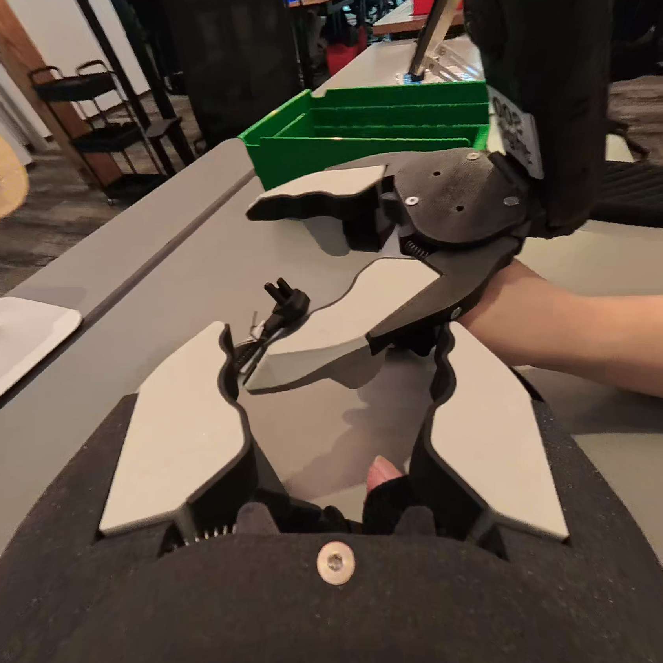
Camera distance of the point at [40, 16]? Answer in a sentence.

It's 355.7 cm away.

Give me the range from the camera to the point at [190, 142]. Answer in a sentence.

I'd estimate 309.1 cm.

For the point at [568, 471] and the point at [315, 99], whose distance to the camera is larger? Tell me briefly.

The point at [315, 99].

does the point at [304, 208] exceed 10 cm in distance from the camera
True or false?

true

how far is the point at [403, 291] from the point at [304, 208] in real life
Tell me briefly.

Roughly 10.0 cm in a straight line.

